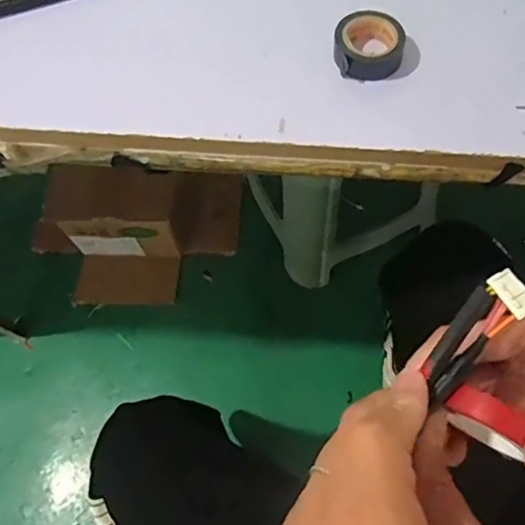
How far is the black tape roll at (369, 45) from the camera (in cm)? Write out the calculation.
Opposite edges: (333, 44), (404, 44)
True span ≈ 4.8 cm
Span in pixels = 404 − 333 = 71 px
Focal length ≈ 530 px
Depth = focal length × true span ÷ span in pixels = 530 × 4.8 ÷ 71 = 35.8 cm
